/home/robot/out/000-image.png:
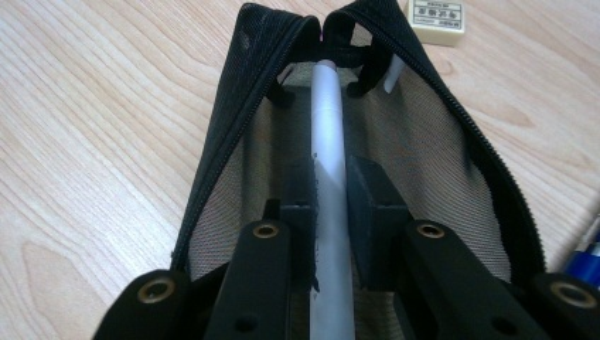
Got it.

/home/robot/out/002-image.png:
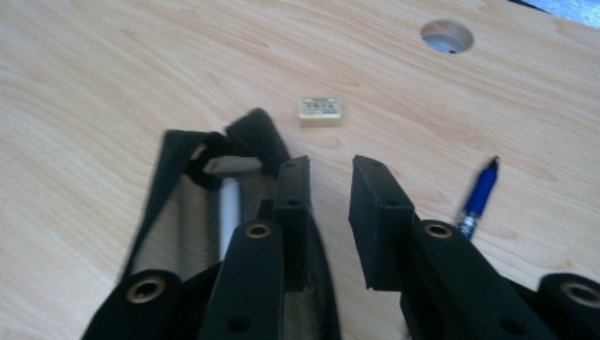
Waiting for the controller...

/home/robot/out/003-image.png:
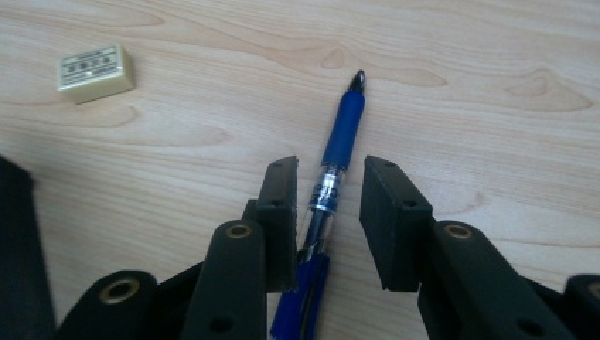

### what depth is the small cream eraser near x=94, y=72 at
15.2 cm

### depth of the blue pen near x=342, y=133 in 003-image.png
13.6 cm

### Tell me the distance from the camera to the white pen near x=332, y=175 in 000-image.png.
9.8 cm

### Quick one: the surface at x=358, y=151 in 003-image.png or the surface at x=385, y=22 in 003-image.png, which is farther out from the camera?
the surface at x=385, y=22 in 003-image.png

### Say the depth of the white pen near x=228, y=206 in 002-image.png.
20.8 cm

